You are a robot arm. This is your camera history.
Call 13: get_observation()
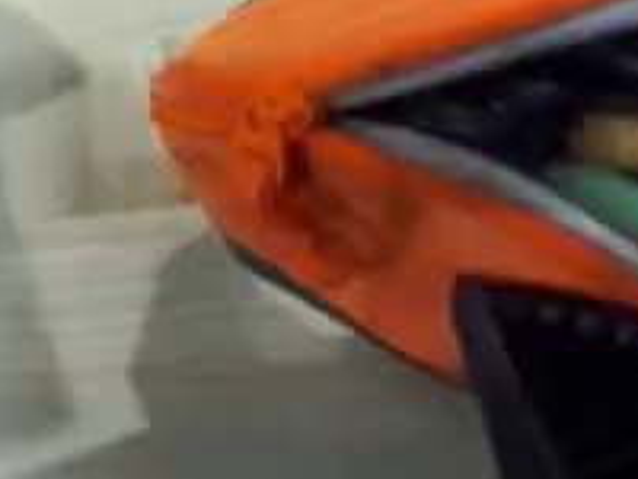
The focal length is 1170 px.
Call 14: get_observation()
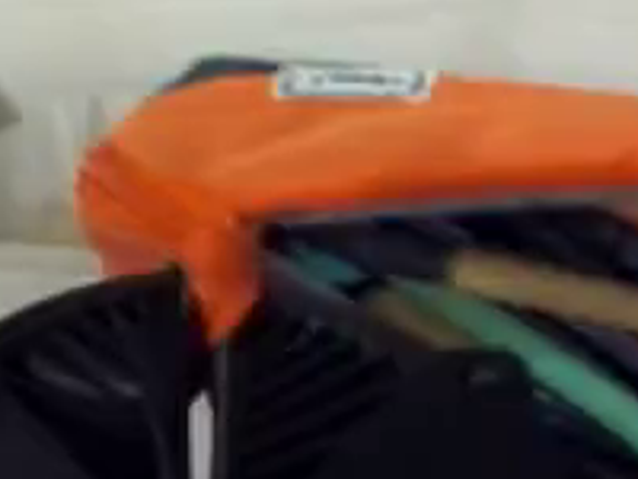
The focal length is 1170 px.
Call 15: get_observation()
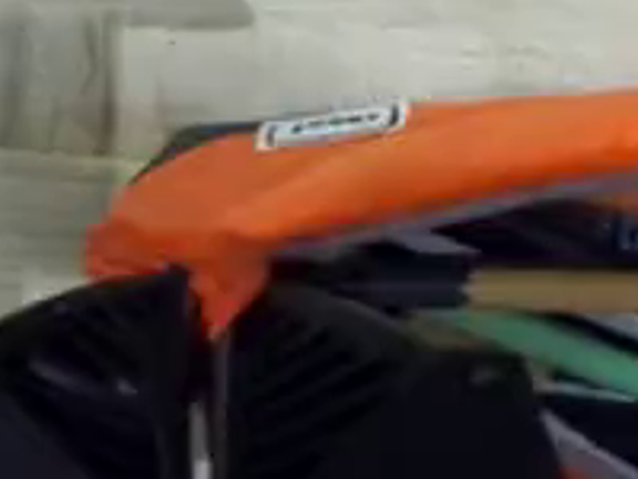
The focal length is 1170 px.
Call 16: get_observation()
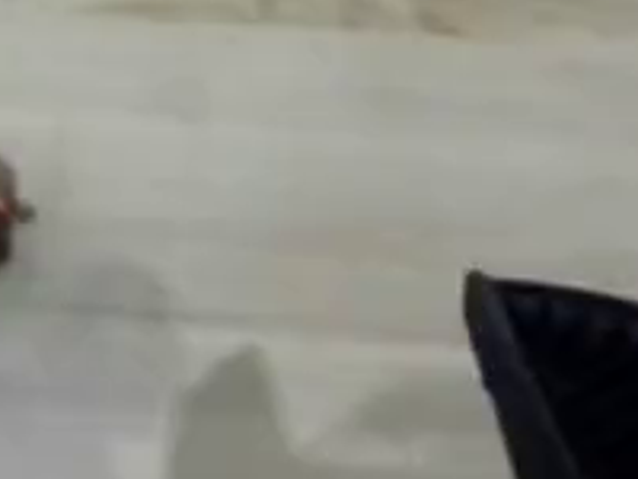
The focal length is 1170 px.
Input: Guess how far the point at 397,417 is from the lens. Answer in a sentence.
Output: The depth is 49.2 cm.
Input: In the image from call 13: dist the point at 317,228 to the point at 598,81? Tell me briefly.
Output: Around 6.0 cm, point to point.
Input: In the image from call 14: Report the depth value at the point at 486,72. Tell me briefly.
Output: Roughly 32.3 cm.
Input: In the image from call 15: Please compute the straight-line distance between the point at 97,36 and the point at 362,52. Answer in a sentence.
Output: They're about 8.2 cm apart.
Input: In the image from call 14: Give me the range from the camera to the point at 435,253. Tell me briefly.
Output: Roughly 25.1 cm from the viewpoint.
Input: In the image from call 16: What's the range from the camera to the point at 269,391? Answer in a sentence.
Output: It's 49.2 cm away.
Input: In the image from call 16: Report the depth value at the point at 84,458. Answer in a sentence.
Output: The point at 84,458 sits about 48.6 cm away.
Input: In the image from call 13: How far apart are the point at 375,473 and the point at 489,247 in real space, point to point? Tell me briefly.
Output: Roughly 9.6 cm in a straight line.
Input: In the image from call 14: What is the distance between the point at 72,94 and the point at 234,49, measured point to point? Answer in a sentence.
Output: I'd say 5.2 cm.
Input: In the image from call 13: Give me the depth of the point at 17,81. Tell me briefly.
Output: Roughly 32.8 cm.
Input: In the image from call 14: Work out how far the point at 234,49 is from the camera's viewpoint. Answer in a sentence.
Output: The point at 234,49 sits about 33.8 cm away.
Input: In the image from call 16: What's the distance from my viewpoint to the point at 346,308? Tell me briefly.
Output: Maybe 49.8 cm.
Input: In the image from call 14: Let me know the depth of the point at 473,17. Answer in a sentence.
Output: I'd say 32.6 cm.
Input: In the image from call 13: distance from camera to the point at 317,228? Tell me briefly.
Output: 23.0 cm.
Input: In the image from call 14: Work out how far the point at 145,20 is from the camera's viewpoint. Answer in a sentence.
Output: That's 34.4 cm.
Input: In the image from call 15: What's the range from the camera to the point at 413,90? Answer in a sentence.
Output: It's roughly 33.8 cm from the lens.
